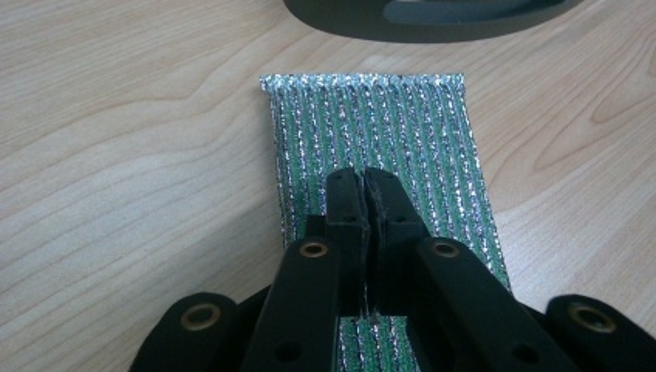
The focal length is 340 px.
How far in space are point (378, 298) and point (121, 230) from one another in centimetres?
10.3

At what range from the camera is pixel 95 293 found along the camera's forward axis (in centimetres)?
12.1

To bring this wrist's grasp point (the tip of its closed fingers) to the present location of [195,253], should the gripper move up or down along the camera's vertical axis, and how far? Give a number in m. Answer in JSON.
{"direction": "down", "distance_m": 0.019}

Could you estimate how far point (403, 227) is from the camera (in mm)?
79

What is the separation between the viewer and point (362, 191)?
10.3 cm

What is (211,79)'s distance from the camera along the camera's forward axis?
15.3cm

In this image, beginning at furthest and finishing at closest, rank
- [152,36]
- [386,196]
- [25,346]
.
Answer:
[152,36]
[25,346]
[386,196]

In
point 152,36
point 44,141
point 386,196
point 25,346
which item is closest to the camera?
point 386,196

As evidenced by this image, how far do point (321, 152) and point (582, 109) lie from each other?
14.8cm

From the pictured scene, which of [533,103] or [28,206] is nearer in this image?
[28,206]

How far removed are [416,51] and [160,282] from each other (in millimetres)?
160

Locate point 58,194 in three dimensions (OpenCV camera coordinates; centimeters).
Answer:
(-10.5, 0.3, 12.9)

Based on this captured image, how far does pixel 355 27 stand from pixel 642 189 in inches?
6.55

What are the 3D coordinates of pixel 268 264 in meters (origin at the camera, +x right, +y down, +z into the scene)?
(-0.024, 0.031, 0.132)

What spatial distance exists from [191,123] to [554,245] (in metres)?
0.172

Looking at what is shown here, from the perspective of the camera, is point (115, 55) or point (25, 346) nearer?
point (25, 346)

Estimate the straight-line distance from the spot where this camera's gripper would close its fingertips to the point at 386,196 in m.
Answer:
0.023

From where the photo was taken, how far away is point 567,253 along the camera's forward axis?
15.2 cm

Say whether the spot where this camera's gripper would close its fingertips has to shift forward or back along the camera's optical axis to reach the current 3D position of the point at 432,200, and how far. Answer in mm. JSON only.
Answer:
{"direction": "forward", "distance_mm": 25}

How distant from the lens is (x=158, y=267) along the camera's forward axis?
127mm

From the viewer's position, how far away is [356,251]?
0.266 ft

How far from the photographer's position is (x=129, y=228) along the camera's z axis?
0.129 metres

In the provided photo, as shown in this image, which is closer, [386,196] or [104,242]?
[386,196]

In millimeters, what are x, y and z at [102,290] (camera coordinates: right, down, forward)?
(-82, 38, 122)

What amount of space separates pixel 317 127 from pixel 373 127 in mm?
25

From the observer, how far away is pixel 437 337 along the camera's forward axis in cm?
6.5

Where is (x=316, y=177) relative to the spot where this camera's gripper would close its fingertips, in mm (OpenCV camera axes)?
(-14, -11, 18)
